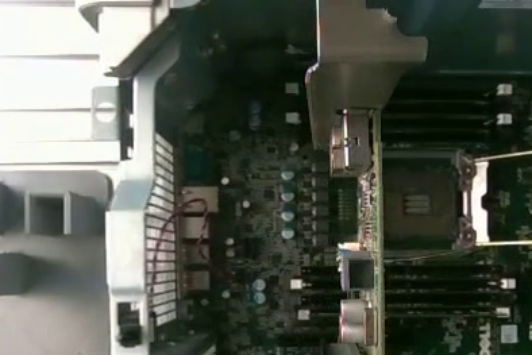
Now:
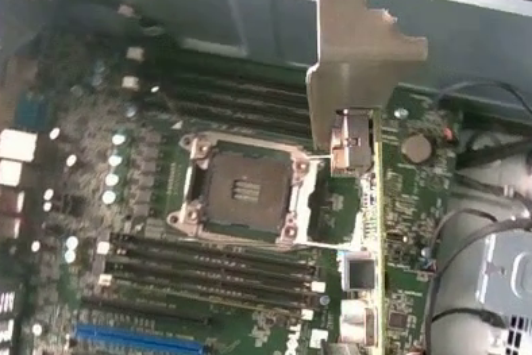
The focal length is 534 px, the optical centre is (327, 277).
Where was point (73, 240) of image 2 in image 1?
[260, 282]
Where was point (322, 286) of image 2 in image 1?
[512, 283]
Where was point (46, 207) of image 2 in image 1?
[229, 254]
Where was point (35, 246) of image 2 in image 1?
[226, 294]
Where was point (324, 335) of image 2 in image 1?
[513, 329]
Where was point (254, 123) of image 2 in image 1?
[412, 136]
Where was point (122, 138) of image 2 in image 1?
[290, 173]
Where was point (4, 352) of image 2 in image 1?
out of view
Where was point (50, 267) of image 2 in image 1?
[238, 312]
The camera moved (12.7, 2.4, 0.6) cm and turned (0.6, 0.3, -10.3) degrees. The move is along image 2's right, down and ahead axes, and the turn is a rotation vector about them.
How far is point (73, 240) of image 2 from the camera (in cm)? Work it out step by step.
Same point in image 1: (260, 282)
Lens distortion: small
Without the rotation = (260, 282) rotated by (-0.6, -0.3, 10.3) degrees = (257, 275)
Shift in x = 257 − 73 = 184 px
Pixels from centre = 257 − 327 = -70 px
Depth = (focal length × move right − pixels from centre × move ahead) ÷ shift = (534 × 12.7 − (-70) × 0.6) ÷ 184 = (6781.8 − (-42)) ÷ 184 = 6823.8 ÷ 184 = 37.1 cm
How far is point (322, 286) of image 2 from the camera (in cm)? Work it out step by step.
Same point in image 1: (512, 283)
Lens distortion: small
Without the rotation = (512, 283) rotated by (-0.6, -0.3, 10.3) degrees = (504, 321)
Shift in x = 504 − 322 = 182 px
Pixels from centre = 504 − 327 = 177 px
Depth = (focal length × move right − pixels from centre × move ahead) ÷ shift = (534 × 12.7 − 177 × 0.6) ÷ 182 = (6781.8 − 106.2) ÷ 182 = 6675.6 ÷ 182 = 36.7 cm
